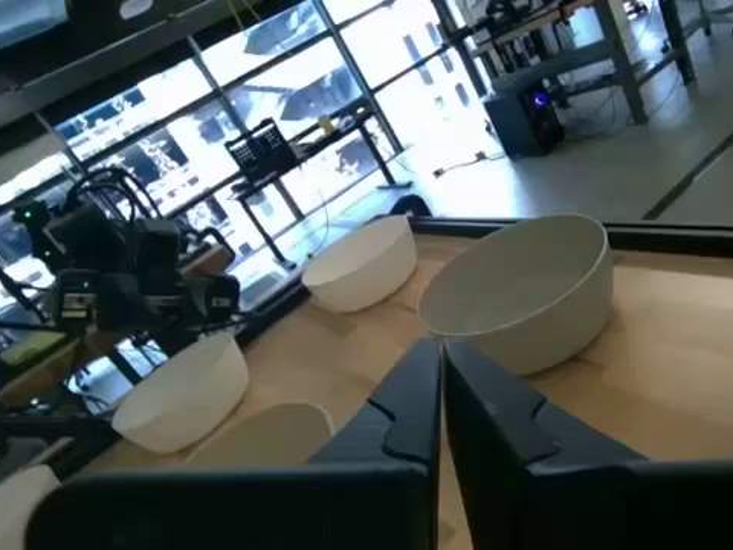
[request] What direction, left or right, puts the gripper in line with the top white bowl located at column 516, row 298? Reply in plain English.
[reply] Right for the top white bowl located at column 516, row 298.
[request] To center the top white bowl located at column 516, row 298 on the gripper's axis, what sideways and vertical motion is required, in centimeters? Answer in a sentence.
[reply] Move 9.1cm to the right and 12.6cm down.
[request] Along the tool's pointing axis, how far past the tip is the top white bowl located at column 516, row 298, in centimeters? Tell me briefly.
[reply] 32.5cm more.
